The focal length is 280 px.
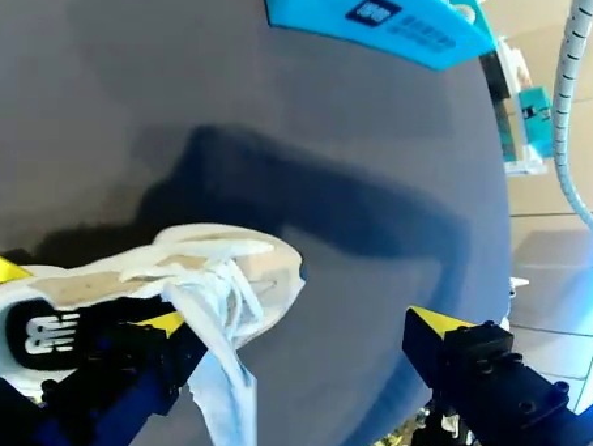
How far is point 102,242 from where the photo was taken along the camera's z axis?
0.192 meters

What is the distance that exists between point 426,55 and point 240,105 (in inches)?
13.27

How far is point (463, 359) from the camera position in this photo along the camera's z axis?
0.061m

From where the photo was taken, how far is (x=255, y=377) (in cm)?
26.0

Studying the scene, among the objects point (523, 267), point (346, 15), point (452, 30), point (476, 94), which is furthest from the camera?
point (523, 267)

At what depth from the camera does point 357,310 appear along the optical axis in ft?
1.065

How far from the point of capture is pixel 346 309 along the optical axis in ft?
1.037

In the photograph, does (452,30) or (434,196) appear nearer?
(452,30)

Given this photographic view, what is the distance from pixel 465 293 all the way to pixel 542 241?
65.11 inches

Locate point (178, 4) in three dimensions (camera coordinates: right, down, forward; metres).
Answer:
(-0.131, -0.232, 0.206)

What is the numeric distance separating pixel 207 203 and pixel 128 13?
0.224 meters

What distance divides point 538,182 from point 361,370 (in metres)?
2.010

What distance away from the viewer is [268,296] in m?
0.193

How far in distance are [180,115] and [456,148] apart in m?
0.469

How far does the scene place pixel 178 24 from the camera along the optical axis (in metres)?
0.210

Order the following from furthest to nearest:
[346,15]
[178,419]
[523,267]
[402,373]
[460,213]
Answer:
1. [523,267]
2. [460,213]
3. [402,373]
4. [346,15]
5. [178,419]

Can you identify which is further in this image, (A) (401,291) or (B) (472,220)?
(B) (472,220)

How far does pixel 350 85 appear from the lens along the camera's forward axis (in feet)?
1.039

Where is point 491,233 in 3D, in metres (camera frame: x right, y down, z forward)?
(0.462, 0.030, 0.536)

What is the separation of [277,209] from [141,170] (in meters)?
0.135

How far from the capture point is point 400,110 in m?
0.363

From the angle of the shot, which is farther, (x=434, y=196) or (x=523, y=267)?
(x=523, y=267)

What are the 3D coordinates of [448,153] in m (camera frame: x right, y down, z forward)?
(0.273, -0.123, 0.430)
